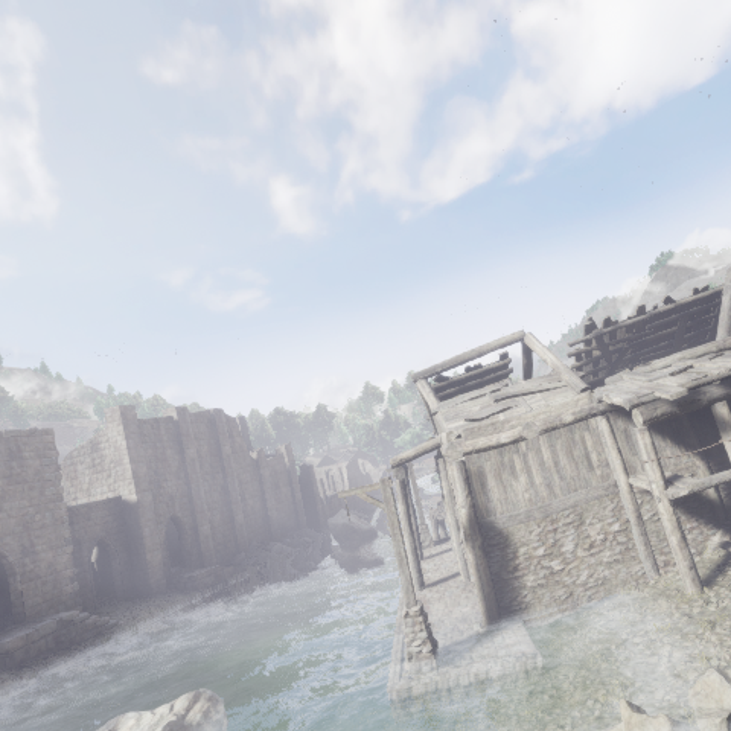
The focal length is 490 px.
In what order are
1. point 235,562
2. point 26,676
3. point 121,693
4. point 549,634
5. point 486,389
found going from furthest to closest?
point 235,562 → point 26,676 → point 121,693 → point 486,389 → point 549,634

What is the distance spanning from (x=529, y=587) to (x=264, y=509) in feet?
117

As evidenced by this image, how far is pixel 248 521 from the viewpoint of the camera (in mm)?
43573

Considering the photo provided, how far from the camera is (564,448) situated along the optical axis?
14863 millimetres

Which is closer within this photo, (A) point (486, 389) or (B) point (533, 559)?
(B) point (533, 559)

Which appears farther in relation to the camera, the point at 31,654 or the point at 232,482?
the point at 232,482

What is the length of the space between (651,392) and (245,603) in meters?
26.4

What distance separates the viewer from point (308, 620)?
75.5 ft

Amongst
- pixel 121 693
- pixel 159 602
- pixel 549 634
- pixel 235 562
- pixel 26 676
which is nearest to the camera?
pixel 549 634

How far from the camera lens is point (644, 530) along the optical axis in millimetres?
13974

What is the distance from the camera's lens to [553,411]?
49.6ft

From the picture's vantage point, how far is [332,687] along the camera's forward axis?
584 inches

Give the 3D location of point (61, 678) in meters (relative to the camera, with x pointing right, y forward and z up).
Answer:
(-12.46, 20.80, -13.05)

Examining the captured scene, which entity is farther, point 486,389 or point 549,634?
point 486,389

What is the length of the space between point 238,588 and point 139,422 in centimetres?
1349

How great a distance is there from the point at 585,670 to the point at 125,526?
31.2 meters

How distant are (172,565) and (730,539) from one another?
3828 centimetres

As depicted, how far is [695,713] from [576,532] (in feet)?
22.5

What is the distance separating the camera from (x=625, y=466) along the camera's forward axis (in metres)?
14.4

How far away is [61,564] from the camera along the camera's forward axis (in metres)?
27.8

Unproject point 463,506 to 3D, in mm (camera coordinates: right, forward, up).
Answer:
(3078, 14637, -4423)

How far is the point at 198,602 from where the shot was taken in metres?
30.8

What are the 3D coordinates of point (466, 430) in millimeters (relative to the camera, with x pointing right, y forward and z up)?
(3311, 15380, -2151)
